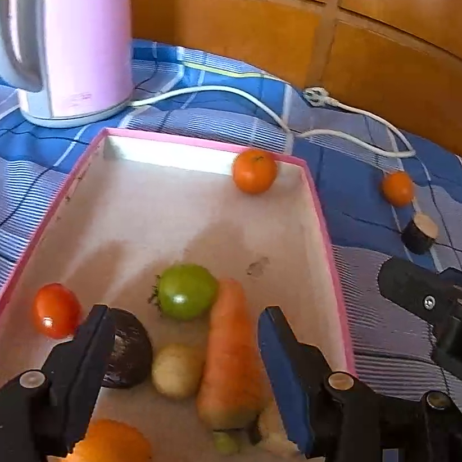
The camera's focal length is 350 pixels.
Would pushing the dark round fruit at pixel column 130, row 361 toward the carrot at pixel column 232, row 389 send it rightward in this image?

yes

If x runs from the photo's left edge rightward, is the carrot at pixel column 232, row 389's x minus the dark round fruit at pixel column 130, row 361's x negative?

no

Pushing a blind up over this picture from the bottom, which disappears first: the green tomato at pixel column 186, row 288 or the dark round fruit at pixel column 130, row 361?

the dark round fruit

